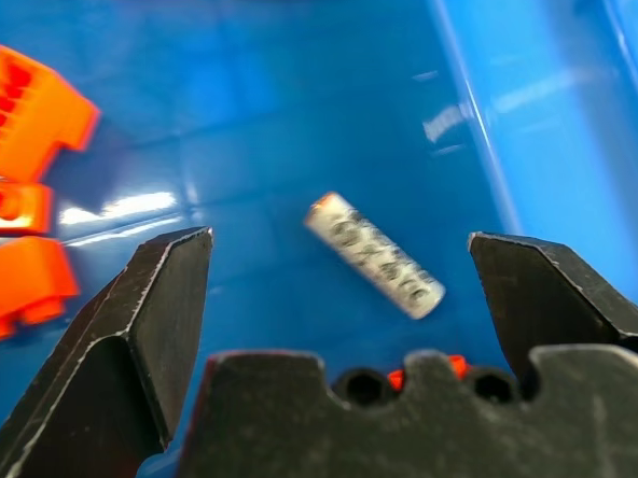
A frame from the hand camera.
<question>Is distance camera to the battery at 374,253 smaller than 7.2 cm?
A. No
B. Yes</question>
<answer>A</answer>
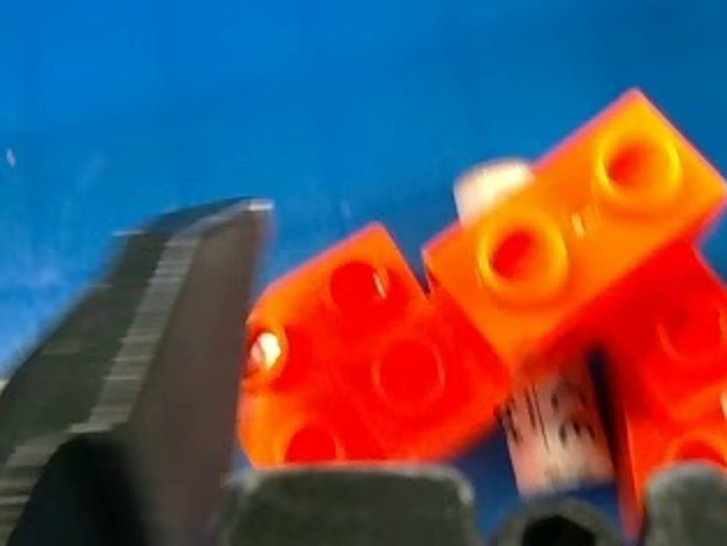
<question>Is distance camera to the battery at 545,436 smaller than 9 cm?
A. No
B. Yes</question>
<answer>A</answer>
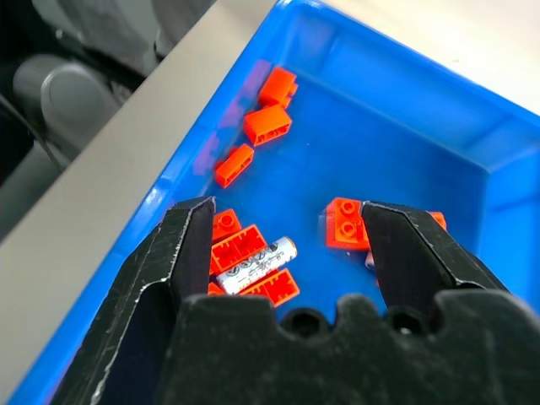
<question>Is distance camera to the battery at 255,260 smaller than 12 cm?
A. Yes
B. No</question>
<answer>B</answer>
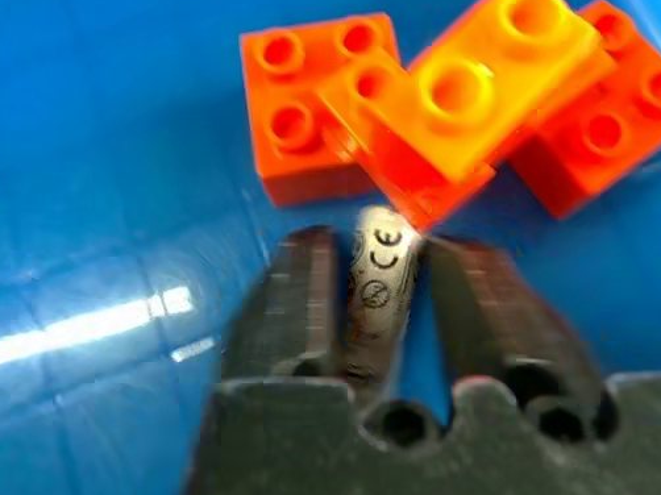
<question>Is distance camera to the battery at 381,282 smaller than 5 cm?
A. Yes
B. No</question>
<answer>B</answer>
